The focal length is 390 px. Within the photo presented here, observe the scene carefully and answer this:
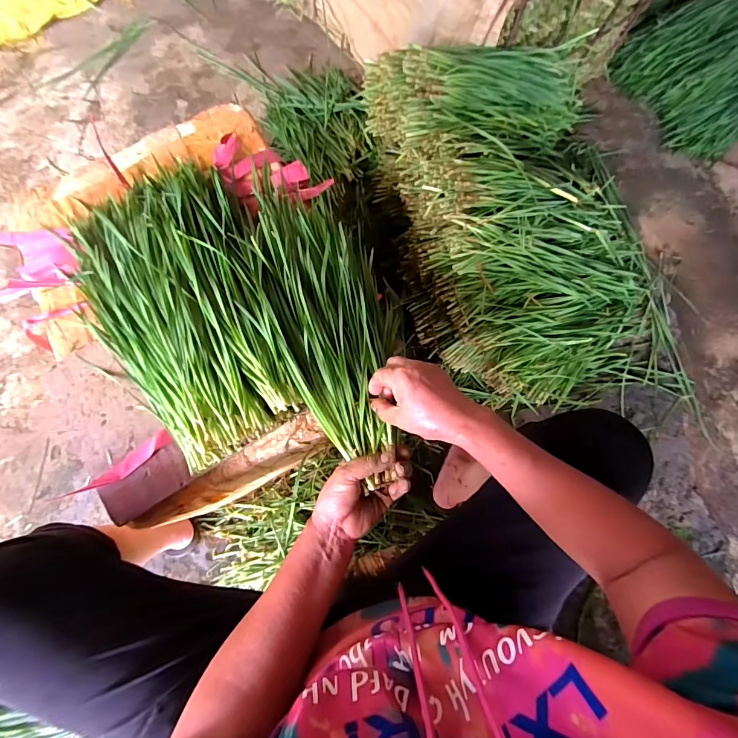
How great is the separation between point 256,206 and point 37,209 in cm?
35.5

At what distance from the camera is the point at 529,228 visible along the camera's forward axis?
2.197 feet

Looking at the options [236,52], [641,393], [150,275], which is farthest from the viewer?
[236,52]

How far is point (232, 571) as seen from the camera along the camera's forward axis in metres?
0.763

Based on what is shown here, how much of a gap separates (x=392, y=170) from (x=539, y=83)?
0.298 m

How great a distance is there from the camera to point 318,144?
0.908 meters

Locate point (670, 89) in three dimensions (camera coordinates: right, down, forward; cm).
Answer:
(80.0, -74.1, 103.1)

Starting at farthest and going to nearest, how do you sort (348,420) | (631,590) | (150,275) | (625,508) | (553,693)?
(150,275)
(348,420)
(625,508)
(631,590)
(553,693)

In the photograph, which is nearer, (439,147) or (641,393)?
(439,147)

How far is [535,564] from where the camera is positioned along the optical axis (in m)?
0.415

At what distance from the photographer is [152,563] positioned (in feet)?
2.530

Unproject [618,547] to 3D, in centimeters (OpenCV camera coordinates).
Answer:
(20.3, 14.5, 31.5)

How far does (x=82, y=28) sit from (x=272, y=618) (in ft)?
5.034

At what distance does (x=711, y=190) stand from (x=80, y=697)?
1.547 meters

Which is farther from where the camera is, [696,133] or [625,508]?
[696,133]

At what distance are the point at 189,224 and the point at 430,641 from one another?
0.558 m

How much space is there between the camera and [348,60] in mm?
1019

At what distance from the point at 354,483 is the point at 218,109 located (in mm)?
676

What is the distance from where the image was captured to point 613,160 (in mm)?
1013

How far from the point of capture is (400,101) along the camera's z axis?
620 mm

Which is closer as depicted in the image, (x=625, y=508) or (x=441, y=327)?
(x=625, y=508)

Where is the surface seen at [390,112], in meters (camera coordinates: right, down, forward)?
(0.036, -0.431, 0.652)

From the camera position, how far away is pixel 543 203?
68.1 centimetres
